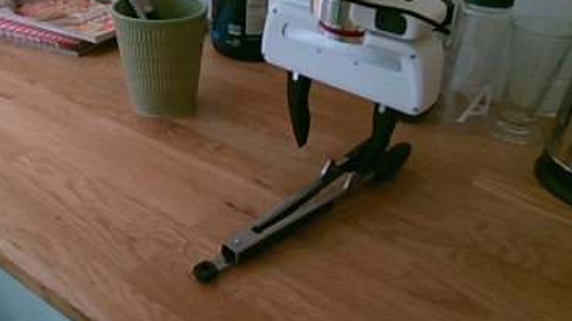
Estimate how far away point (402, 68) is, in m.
0.57
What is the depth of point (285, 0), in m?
0.65
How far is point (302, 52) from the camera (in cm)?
65.0
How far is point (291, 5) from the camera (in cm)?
63.8
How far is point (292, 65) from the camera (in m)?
0.67
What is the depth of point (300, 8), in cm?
63.1
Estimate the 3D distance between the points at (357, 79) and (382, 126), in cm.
5.6
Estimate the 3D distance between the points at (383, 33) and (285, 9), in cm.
12.4
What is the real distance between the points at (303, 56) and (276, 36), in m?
0.04
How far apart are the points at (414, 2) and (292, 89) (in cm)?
17.5
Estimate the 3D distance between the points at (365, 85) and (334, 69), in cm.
3.8
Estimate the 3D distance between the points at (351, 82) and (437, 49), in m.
0.09
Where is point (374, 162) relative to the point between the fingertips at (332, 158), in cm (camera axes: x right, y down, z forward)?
3.8, 0.3, -3.6
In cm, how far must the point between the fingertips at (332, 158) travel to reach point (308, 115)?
5.7
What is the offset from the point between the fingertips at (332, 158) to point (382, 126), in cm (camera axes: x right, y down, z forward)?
3.5, -3.4, -7.6
